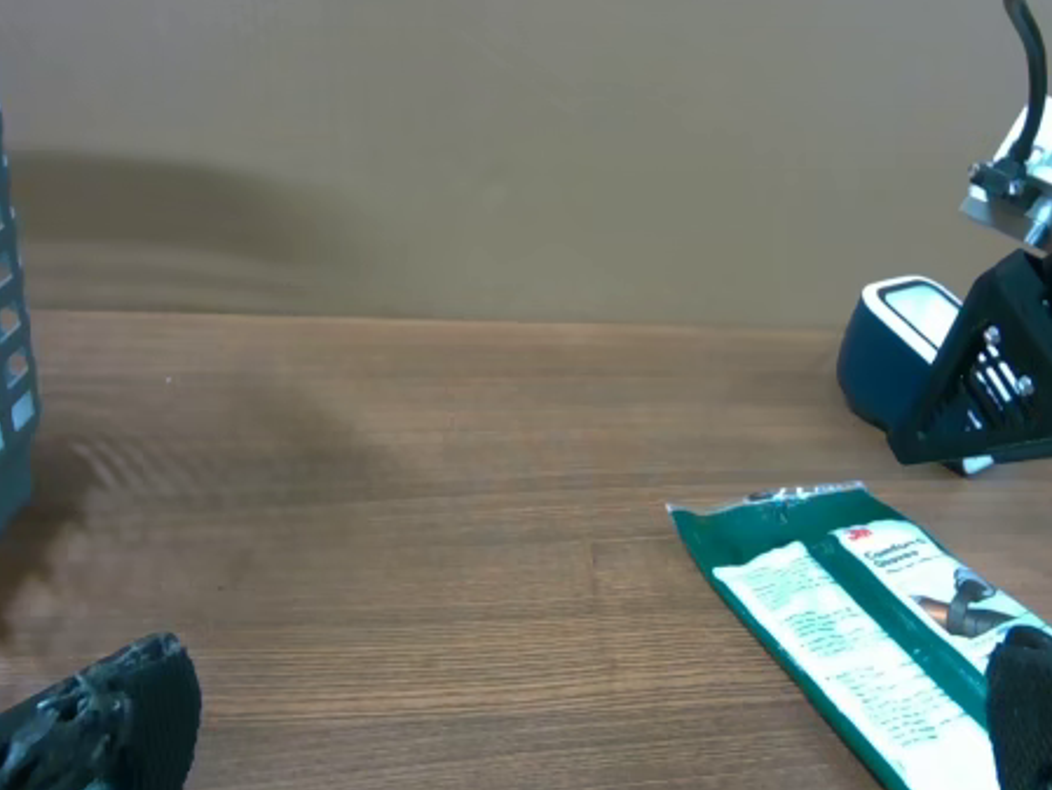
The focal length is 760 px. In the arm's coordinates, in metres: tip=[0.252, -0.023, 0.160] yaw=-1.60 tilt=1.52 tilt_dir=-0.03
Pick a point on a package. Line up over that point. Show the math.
Package: at (851, 615)
Going straight down, the gripper lands: below the picture
Offset right in the picture ≈ 0.135 m
Offset up in the picture ≈ 0.190 m
Picture right, in the arm's axes = (cos(yaw), sin(yaw)) = (cos(-1.60), sin(-1.60)) = (-0.029, -1.000)
Picture up, in the arm's axes = (-sin(yaw), cos(yaw)) = (1.000, -0.029)
Move = offset right × picture right + offset up × picture up = 0.135 × (-0.029, -1.000) + 0.190 × (1.000, -0.029) = (0.186, -0.141) m
Target = tip + move = (0.252, -0.023) + (0.186, -0.141) = (0.438, -0.164) m
Length of the move = √(0.186² + (-0.141)²) = 0.233 m
Already lined up (within 0.02 m)? 0.233 ≥ 0.02, so no
